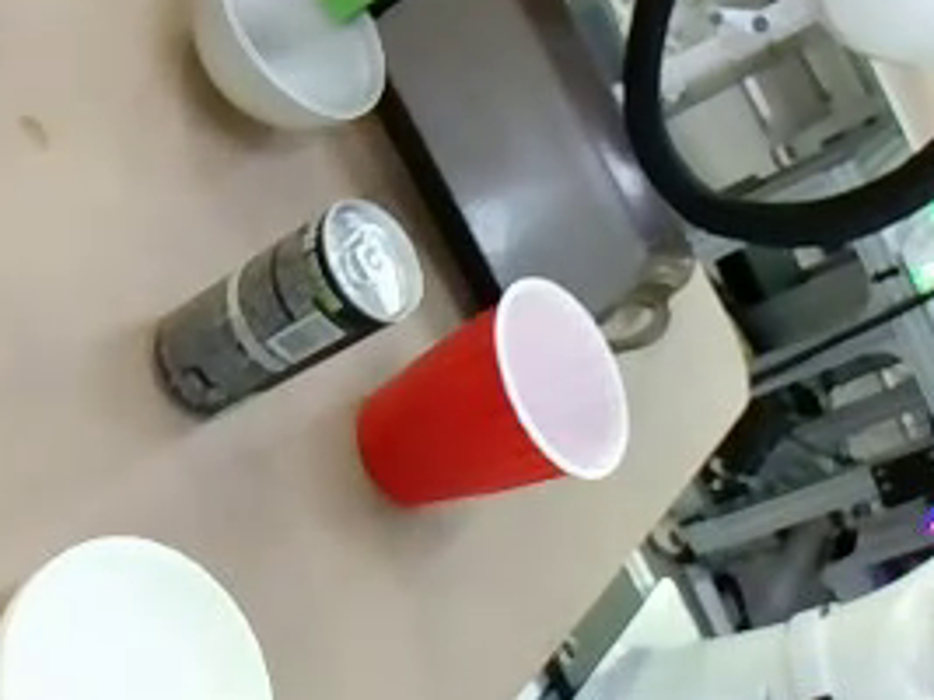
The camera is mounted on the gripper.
Looking at the image, the red cup is positioned relative to the bowl at pixel x=246, y=19 in this vertical direction: down.
The bowl at pixel x=246, y=19, as compared with the red cup, is found further to the left in the image.
